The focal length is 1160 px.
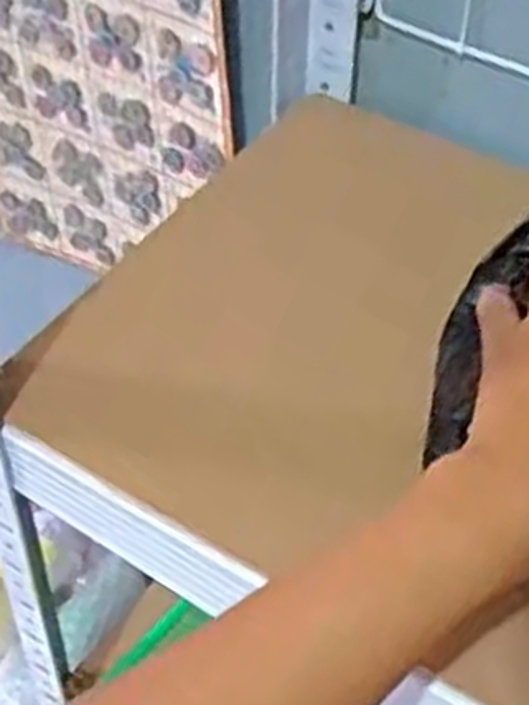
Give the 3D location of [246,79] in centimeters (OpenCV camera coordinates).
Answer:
(-1.3, -16.4, 72.0)

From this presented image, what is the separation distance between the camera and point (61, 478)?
0.543m

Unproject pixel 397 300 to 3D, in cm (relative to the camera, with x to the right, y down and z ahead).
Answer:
(7.8, -3.0, 70.5)

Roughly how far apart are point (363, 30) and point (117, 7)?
0.171 metres

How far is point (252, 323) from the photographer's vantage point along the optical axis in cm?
66.8

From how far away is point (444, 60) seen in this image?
64.6 centimetres

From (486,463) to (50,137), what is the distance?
565 mm

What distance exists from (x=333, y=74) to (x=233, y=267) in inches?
4.96

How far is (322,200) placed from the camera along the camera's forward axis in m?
0.677

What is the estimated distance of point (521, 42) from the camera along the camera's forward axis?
613mm

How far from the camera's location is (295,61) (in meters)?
0.677

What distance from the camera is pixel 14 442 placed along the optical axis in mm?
529

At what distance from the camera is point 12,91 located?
33.90 inches

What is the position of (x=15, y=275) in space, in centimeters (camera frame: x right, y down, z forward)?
(-20.8, -6.4, 95.5)

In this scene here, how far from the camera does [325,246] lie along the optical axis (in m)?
0.682
